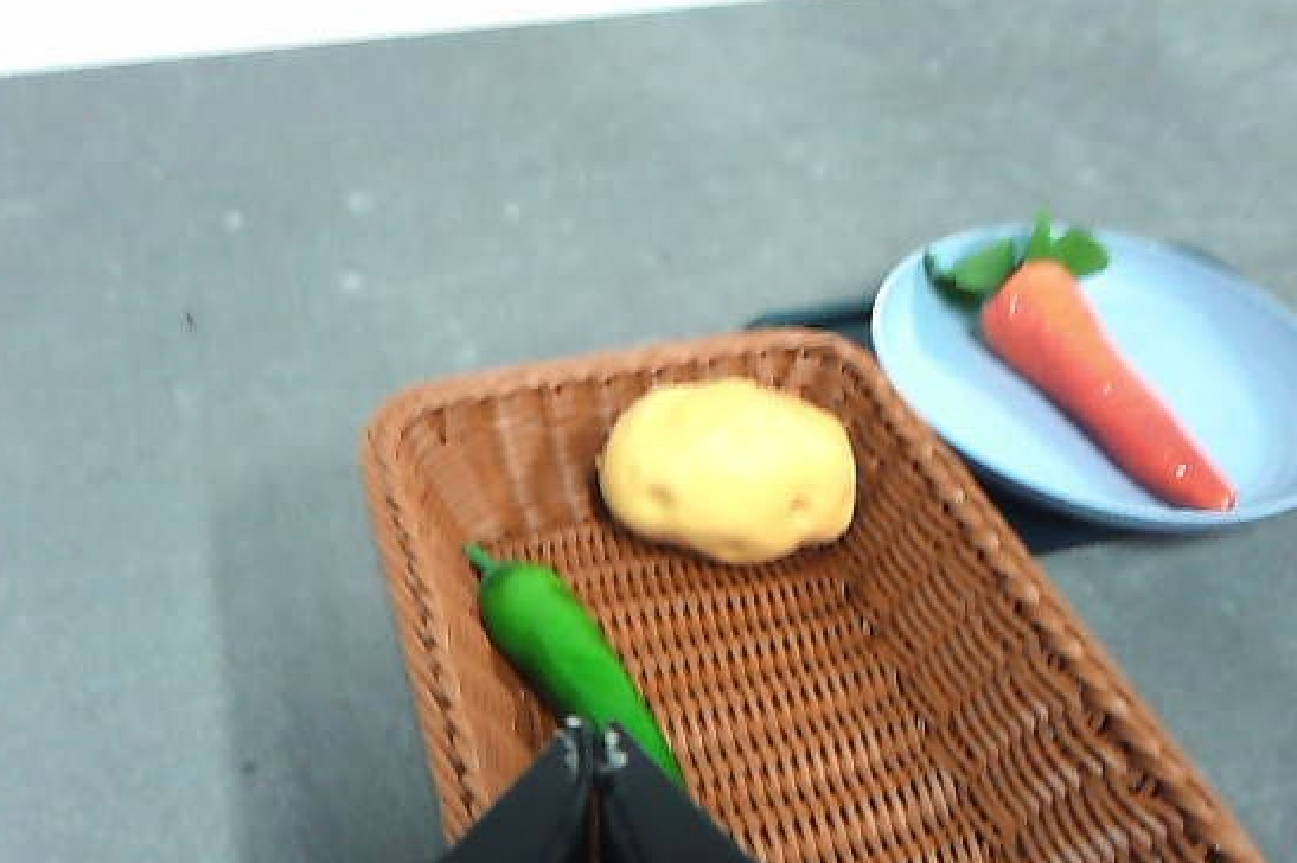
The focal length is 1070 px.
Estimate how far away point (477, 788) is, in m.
0.281
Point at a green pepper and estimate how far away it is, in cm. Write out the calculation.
Position in the image: (546, 634)
Edge pixels: (542, 695), (606, 640)
Size in pixels = sqrt((606 - 542)^2 + (695 - 640)^2) = 84 px
Actual size ≈ 2.7 cm
Distance = focal length * actual size / size in pixels = 1070 * 2.7 / 84 = 34.4 cm
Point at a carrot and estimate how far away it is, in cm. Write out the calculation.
Position in the image: (1042, 325)
Edge pixels: (1007, 278), (1178, 505)
Size in pixels = sqrt((1178 - 1007)^2 + (505 - 278)^2) = 284 px
Actual size ≈ 12.5 cm
Distance = focal length * actual size / size in pixels = 1070 * 12.5 / 284 = 47.1 cm
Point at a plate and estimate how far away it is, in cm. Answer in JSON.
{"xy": [1231, 361], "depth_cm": 49.9}
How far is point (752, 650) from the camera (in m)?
0.377
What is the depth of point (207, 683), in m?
0.373
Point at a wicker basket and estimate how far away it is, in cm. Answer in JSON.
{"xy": [890, 705], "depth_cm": 36.6}
